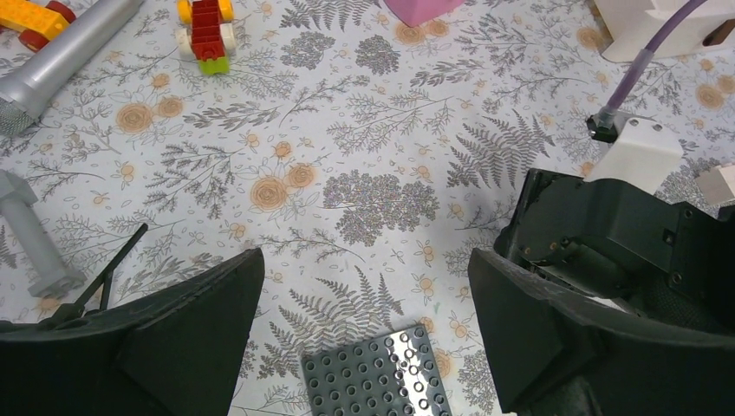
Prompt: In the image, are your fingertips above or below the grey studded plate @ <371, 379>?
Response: above

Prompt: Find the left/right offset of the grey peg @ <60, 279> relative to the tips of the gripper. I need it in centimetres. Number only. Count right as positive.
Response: -28.4

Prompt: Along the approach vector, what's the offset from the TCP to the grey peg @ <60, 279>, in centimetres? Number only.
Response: 8.9

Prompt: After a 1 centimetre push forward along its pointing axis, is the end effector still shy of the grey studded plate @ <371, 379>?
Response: yep

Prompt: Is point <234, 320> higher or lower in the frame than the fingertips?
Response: lower

